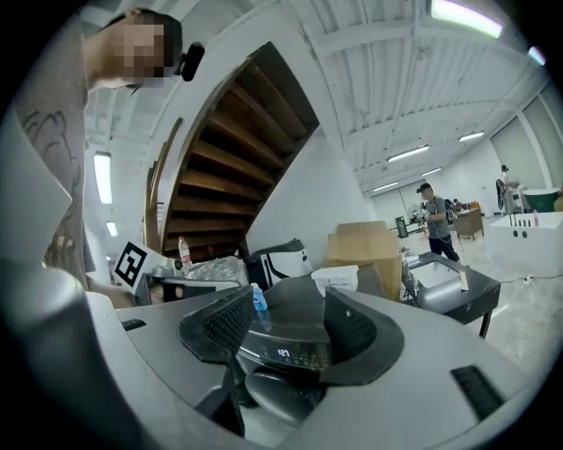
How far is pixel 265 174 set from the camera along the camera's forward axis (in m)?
1.698

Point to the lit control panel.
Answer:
[283, 353]

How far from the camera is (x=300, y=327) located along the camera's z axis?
0.317 metres

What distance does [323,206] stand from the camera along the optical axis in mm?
1715

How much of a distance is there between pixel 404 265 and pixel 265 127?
1.812 meters

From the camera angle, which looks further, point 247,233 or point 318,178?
point 247,233

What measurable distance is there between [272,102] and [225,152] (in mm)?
674

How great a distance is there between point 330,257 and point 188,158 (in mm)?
1357

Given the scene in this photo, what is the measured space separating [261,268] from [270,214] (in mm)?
861

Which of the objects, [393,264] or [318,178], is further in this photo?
[318,178]

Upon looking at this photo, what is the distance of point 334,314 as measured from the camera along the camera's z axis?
75 mm

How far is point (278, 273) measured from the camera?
4.289ft

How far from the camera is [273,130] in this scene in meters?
1.245

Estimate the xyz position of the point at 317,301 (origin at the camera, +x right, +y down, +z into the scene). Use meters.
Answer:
(0.113, 0.290, 0.447)

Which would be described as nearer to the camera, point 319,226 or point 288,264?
point 288,264

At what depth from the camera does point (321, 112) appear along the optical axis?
1.232 meters

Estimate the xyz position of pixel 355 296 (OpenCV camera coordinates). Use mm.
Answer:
(41, 43, 68)

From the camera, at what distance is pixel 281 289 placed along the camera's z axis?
68.8 cm
